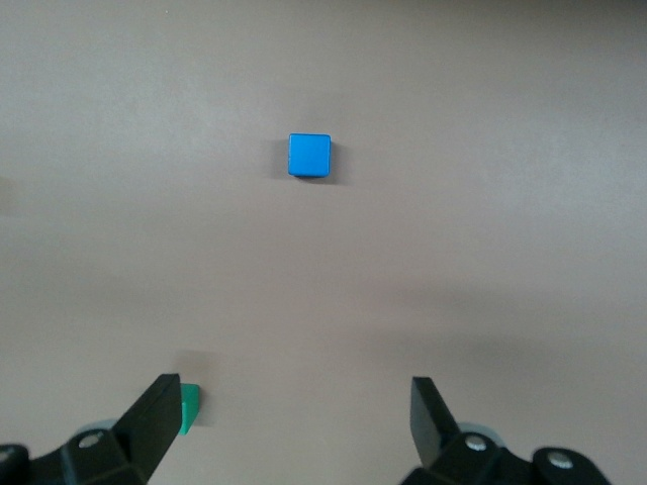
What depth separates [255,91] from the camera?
514mm

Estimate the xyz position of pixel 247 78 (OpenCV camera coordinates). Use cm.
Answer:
(-10.4, -21.8, 51.2)

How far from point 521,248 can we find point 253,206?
1.243 feet

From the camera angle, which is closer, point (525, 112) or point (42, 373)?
point (525, 112)

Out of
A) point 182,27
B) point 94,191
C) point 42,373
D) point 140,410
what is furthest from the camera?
point 42,373

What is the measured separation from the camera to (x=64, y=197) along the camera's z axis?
0.536m

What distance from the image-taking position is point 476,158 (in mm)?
528

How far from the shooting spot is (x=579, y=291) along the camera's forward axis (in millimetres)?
558

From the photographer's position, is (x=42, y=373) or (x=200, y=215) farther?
(x=42, y=373)

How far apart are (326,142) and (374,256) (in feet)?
0.563

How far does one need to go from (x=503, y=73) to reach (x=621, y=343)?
0.426 metres

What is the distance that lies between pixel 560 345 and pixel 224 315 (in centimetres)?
49.3

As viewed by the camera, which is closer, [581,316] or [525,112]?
[525,112]

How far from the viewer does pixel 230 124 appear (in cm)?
52.1

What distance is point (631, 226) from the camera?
1.780ft

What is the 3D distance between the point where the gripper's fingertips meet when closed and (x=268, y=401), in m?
0.462

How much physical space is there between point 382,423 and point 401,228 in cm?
29.8

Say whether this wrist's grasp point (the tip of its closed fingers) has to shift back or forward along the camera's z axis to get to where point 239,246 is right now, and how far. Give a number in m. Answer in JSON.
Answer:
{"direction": "forward", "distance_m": 0.383}

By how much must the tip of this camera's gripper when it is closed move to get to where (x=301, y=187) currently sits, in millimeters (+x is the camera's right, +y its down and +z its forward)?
(-22, -137, 370)

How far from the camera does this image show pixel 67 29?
1.649ft

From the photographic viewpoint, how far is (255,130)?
522mm

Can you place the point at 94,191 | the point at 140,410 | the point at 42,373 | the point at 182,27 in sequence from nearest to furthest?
the point at 140,410 → the point at 182,27 → the point at 94,191 → the point at 42,373

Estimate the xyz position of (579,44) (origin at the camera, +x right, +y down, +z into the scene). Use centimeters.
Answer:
(33.1, -26.0, 50.6)

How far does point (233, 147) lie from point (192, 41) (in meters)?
0.143

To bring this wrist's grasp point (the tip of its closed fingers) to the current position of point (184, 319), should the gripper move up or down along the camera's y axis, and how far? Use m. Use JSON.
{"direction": "down", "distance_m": 0.050}

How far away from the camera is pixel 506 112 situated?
519mm

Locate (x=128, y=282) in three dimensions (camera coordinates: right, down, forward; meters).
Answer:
(-0.281, 0.055, 0.555)
